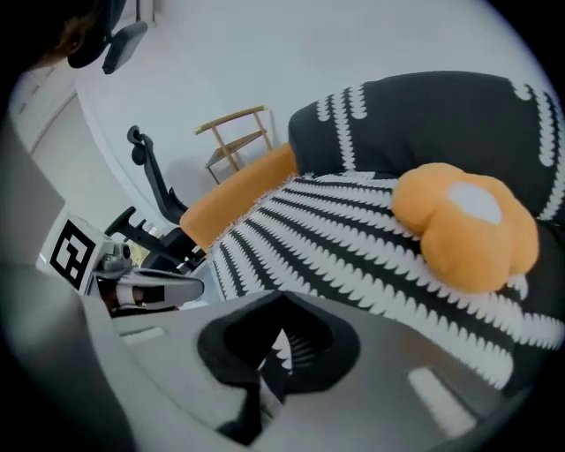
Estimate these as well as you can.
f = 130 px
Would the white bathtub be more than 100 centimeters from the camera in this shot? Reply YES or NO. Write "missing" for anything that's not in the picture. missing
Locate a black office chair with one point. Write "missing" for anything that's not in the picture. <160, 186>
